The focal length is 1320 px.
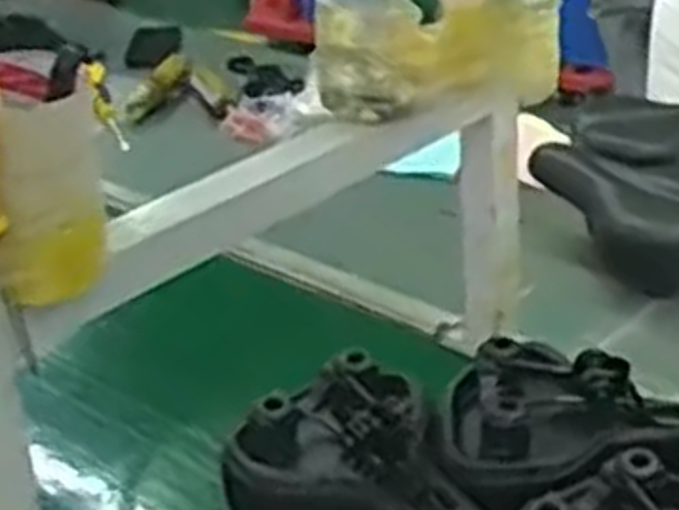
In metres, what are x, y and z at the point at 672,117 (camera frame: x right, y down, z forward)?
(0.398, -0.164, 1.536)

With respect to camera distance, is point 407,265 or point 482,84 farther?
point 407,265

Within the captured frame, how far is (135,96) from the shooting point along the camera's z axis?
177.4cm

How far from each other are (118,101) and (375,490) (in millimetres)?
926

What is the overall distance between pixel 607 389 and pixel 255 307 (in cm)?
58.3

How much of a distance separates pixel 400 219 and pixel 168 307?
27.8 centimetres

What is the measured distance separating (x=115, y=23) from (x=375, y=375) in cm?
100.7

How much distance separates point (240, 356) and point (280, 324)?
2.40 inches

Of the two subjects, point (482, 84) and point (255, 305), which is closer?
point (482, 84)

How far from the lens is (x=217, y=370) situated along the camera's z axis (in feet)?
5.288

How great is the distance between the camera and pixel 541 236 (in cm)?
159.8

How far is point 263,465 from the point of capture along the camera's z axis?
1.103 metres

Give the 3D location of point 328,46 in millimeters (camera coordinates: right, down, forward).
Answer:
(-8, -166, 1046)

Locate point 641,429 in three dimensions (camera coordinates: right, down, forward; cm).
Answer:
(25.4, 14.6, 109.9)

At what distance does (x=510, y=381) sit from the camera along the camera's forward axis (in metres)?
1.135

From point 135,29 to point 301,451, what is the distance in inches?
40.61

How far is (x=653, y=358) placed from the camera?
1280mm

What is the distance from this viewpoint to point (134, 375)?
5.161 feet

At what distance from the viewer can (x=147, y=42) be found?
75.99 inches

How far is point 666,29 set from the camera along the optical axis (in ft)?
5.875
